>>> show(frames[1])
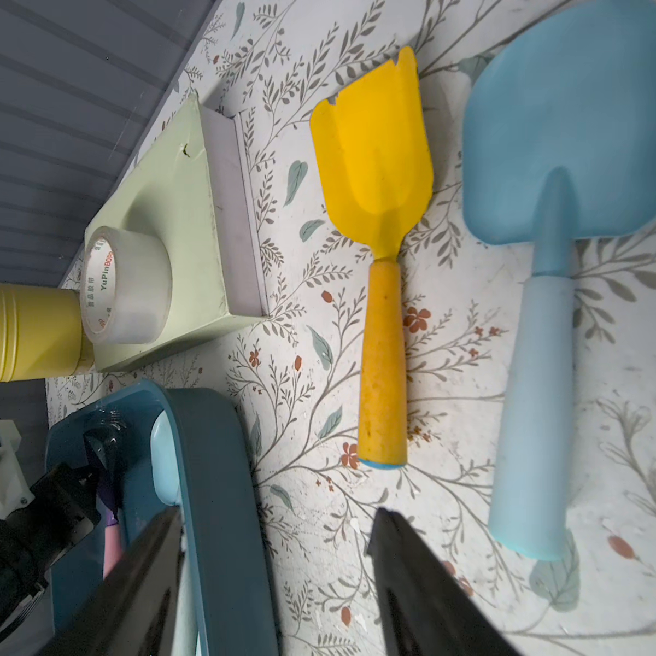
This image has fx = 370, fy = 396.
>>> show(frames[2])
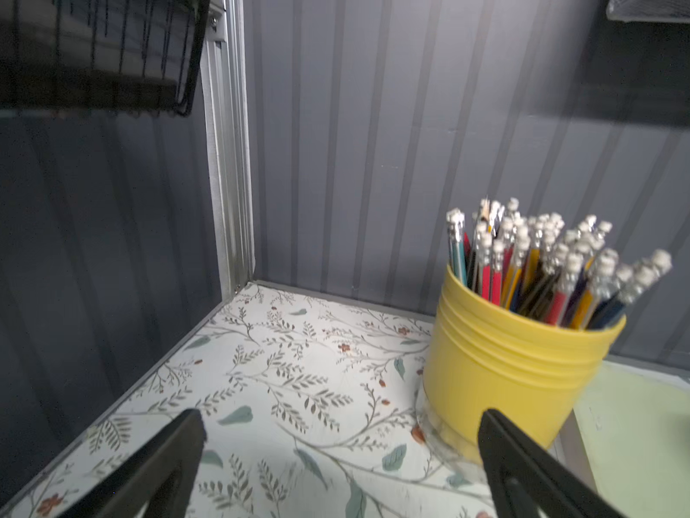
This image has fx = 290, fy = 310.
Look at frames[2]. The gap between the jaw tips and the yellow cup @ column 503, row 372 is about 14 centimeters.
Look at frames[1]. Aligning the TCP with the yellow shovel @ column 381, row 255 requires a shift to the right.
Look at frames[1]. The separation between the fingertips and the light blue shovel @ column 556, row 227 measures 15 centimeters.
